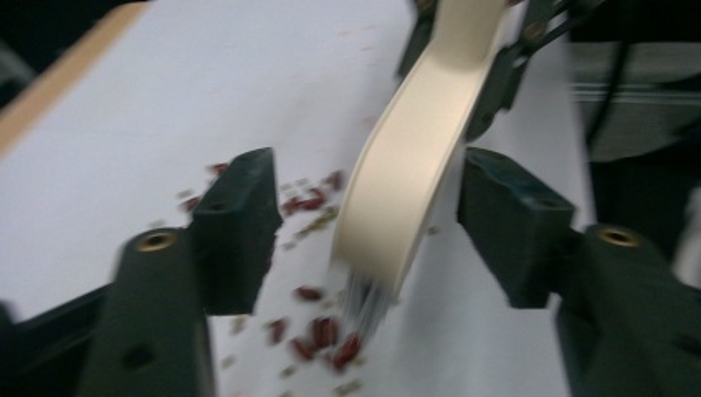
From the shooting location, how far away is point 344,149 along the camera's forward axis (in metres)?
0.28

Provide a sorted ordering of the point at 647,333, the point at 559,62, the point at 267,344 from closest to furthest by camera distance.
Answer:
the point at 647,333 < the point at 267,344 < the point at 559,62

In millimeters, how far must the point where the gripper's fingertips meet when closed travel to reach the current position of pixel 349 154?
170

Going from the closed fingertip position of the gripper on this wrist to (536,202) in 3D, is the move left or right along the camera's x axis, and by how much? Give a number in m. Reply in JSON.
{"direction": "right", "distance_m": 0.035}

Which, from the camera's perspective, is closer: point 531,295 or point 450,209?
point 531,295

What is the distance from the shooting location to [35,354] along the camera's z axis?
0.06 metres

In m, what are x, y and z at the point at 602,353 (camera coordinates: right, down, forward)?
(0.043, 0.026, 0.060)

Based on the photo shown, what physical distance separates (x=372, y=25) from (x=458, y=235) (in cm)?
25.8

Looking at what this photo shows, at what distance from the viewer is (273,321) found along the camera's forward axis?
211 mm

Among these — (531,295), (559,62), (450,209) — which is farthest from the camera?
(559,62)

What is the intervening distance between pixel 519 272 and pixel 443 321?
0.416 feet

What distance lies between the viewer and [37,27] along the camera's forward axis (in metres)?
1.32

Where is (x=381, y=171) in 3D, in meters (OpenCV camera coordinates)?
(0.013, -0.012, 0.156)

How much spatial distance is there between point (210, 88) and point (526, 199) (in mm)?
345

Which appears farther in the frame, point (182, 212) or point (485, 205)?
point (182, 212)

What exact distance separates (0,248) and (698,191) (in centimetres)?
54.6

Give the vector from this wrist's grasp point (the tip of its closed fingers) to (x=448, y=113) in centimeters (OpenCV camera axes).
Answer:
(3.9, -3.3, 5.1)

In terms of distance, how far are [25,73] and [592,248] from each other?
1.96m

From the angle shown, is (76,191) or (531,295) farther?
(76,191)

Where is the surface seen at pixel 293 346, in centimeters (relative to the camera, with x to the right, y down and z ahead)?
(-3.2, 8.3, 20.0)

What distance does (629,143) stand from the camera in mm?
1106

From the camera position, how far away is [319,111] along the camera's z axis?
0.31 meters

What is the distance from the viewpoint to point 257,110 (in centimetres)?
32.3

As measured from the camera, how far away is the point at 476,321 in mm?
193

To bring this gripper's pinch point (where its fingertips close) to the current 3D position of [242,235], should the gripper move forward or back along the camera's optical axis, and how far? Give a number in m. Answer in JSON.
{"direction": "back", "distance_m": 0.029}

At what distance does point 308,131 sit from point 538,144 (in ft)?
0.57

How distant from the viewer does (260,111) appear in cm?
32.1
